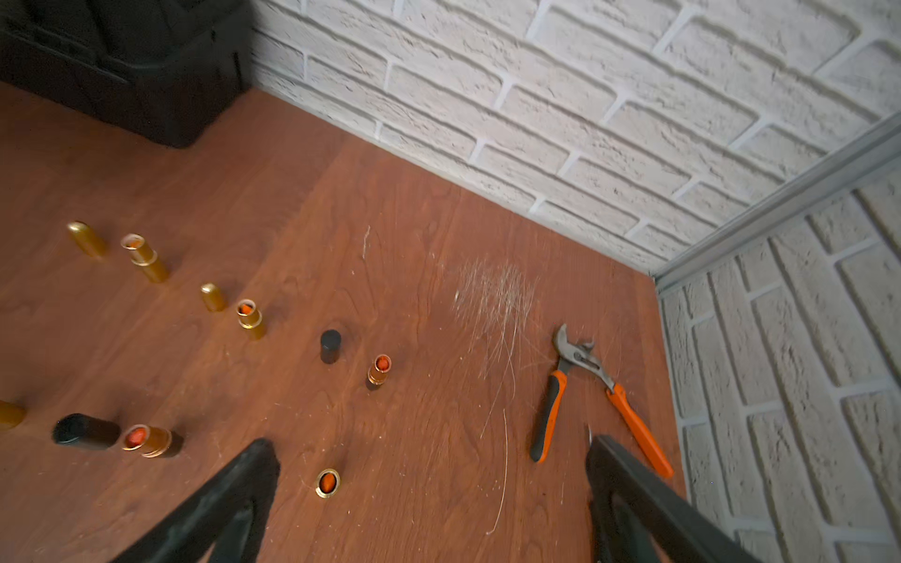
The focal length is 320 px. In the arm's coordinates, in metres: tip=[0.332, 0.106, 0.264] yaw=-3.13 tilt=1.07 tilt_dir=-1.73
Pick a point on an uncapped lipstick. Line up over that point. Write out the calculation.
Uncapped lipstick: at (379, 368)
Spot straight below the gripper: (356, 484)
Gap right in the picture ≈ 0.004 m
Gap up in the picture ≈ 0.087 m
Picture right, in the arm's axes = (cos(yaw), sin(yaw)) = (cos(-3.13), sin(-3.13)) = (-1.000, -0.012)
Picture up, in the arm's axes = (-sin(yaw), cos(yaw)) = (0.012, -1.000)
Move = gap right · picture right + gap up · picture up = 0.004 · (-1.000, -0.012) + 0.087 · (0.012, -1.000) = (-0.003, -0.087) m
Target = tip + move = (0.332, 0.106) + (-0.003, -0.087) = (0.329, 0.019) m
Length of the move = √((-0.003)² + (-0.087)²) = 0.087 m
Already lined up (within 0.02 m)? 0.087 ≥ 0.02, so no
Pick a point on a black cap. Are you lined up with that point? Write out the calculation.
Black cap: at (331, 346)
Spot straight below the gripper: (356, 484)
Gap right in the picture ≈ -0.044 m
Gap up in the picture ≈ 0.106 m
Picture right, in the arm's axes = (cos(yaw), sin(yaw)) = (cos(-3.13), sin(-3.13)) = (-1.000, -0.012)
Picture up, in the arm's axes = (-sin(yaw), cos(yaw)) = (0.012, -1.000)
Move = gap right · picture right + gap up · picture up = -0.044 · (-1.000, -0.012) + 0.106 · (0.012, -1.000) = (0.045, -0.105) m
Target = tip + move = (0.332, 0.106) + (0.045, -0.105) = (0.377, 0.001) m
Length of the move = √(0.045² + (-0.105)²) = 0.114 m
Lined up (within 0.02 m)? 0.114 ≥ 0.02, so no
